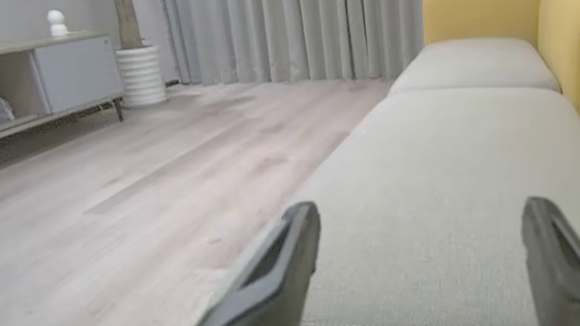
Operator: Distance from camera: which is greater, the spot at column 492, row 276 or the spot at column 445, row 185?
(A) the spot at column 445, row 185
(B) the spot at column 492, row 276
Robot: A
Operator: Estimate, in the real 3D scene, the distance from the spot at column 221, row 12 to the spot at column 550, row 142.
(A) 15.7 ft
(B) 7.5 ft
(C) 10.9 ft
(D) 22.6 ft
Robot: C
Operator: Checking: how far is the spot at column 451, row 4 from my camera right now?
(A) 8.3 ft
(B) 4.9 ft
Robot: A
Operator: please estimate depth for the spot at column 221, row 12
(A) 12.7 ft
(B) 6.9 ft
Robot: A
Operator: distance from camera to the spot at column 312, row 70?
(A) 12.4 ft
(B) 18.6 ft
(C) 27.9 ft
Robot: A
Operator: Estimate the distance that separates the spot at column 445, row 185 and the spot at column 530, row 29.
(A) 0.6 ft
(B) 6.6 ft
(C) 1.4 ft
(D) 3.0 ft
Robot: B
Operator: Less than 3.1 ft from the camera: is that where the spot at column 530, row 29 is?
(A) Yes
(B) No
Robot: B
